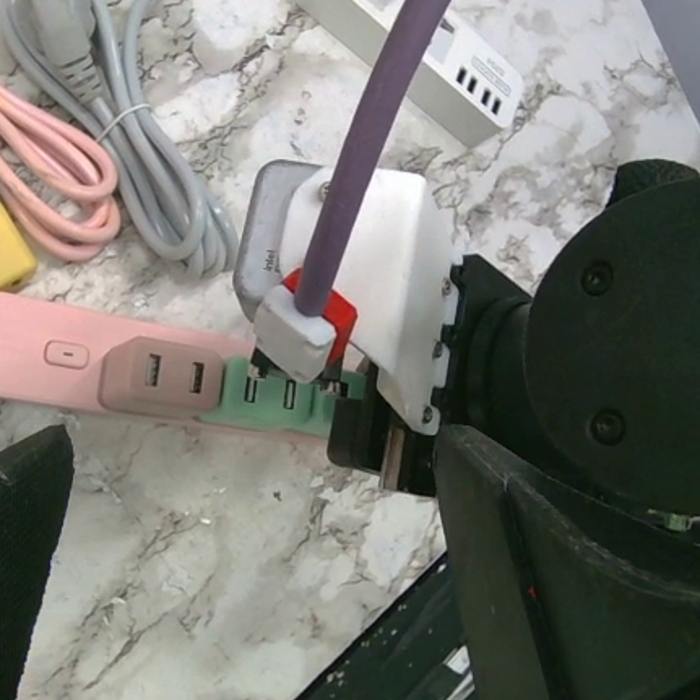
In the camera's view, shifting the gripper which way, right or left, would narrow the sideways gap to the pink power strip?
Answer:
left
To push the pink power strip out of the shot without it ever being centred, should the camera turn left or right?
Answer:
right
